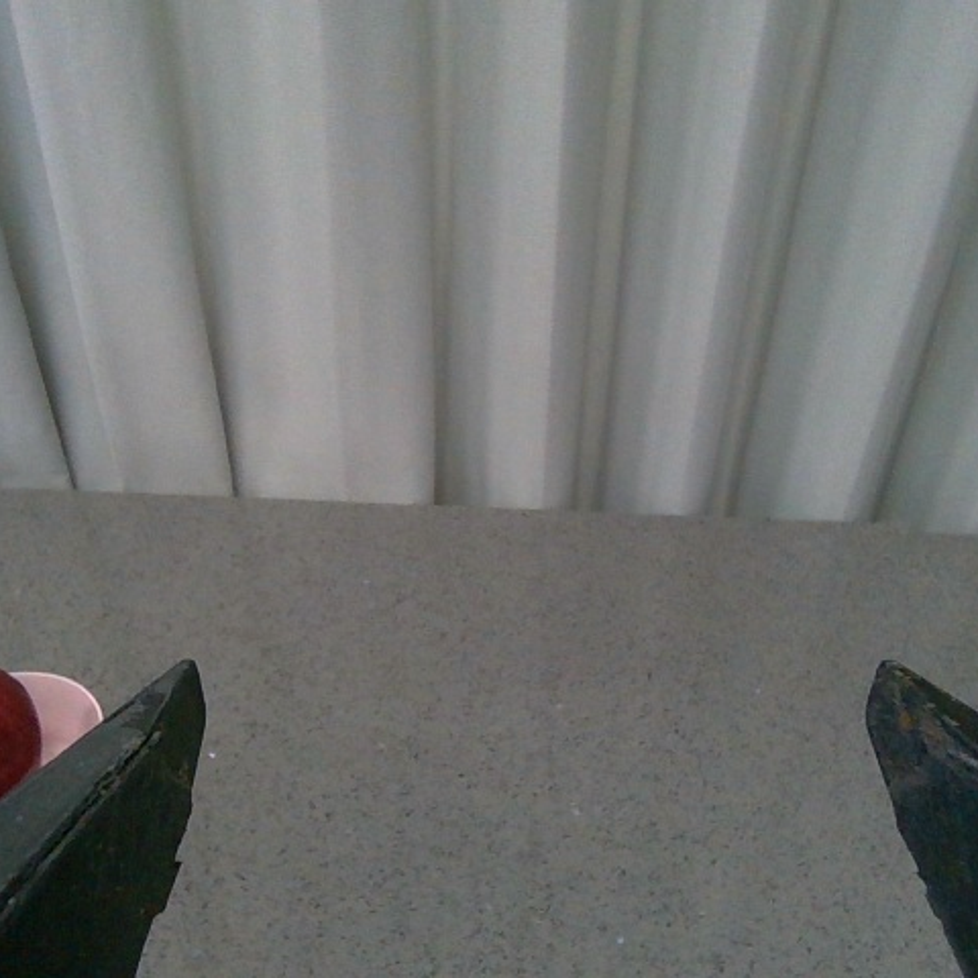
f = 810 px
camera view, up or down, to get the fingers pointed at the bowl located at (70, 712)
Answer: Down.
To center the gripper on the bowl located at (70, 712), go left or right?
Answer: Left.
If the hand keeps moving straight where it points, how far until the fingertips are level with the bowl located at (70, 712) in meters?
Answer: 0.244 m.
